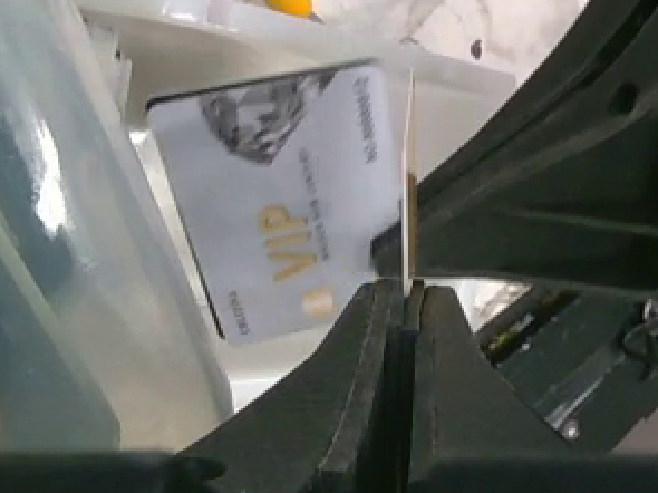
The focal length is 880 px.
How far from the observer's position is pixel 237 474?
7.6 cm

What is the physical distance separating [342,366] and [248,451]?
1.05 inches

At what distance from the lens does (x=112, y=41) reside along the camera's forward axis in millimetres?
252

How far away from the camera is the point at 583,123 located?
0.668ft

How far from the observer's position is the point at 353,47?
0.271 m

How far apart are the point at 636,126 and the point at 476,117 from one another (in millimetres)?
121

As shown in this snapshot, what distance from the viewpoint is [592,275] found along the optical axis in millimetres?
234

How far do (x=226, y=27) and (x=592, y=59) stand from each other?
10.1cm

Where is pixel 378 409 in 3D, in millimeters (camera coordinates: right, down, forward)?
(6, 18, 99)

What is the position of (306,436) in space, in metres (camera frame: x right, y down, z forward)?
(-0.002, 0.018, 0.086)

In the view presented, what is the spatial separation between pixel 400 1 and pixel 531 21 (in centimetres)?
8.8

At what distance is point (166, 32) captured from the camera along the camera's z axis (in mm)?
258

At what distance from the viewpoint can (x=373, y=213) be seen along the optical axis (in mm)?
212

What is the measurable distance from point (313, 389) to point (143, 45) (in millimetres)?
197

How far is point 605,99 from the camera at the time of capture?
202 mm

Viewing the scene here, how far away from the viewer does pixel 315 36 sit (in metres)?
0.262

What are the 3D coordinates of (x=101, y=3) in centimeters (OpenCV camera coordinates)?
(-5.9, -6.4, 23.6)
